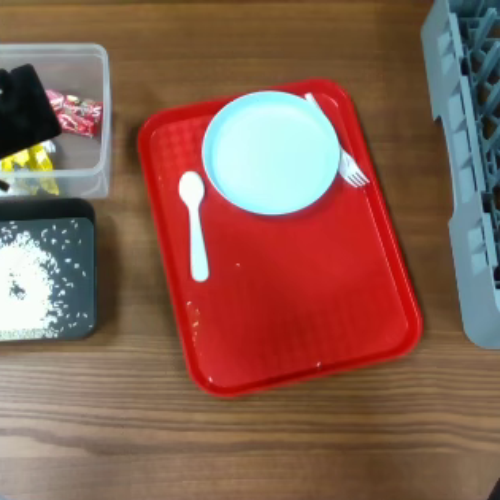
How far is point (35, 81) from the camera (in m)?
0.651
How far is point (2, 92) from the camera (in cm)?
62.4
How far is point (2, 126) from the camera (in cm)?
62.6
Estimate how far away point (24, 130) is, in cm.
63.1
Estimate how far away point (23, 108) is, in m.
0.628
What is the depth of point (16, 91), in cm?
62.5
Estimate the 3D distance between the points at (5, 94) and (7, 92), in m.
0.002
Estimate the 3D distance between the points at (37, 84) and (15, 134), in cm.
5.5
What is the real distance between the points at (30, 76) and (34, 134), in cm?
5.8
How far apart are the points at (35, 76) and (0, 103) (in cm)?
4.6
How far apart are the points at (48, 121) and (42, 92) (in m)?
0.025
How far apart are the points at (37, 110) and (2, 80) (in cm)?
4.0
